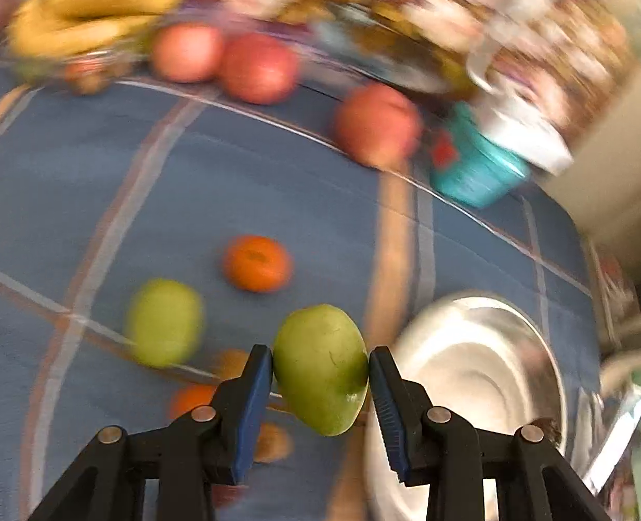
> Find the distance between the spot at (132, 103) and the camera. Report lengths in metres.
Looks like 0.239 m.
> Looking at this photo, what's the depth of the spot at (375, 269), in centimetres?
About 24.8 cm from the camera.
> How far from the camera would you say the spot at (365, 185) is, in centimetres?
Depth: 28.5 cm.
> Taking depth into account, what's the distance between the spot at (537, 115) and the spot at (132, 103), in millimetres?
The distance is about 384 mm.
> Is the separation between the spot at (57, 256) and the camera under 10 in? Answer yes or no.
yes
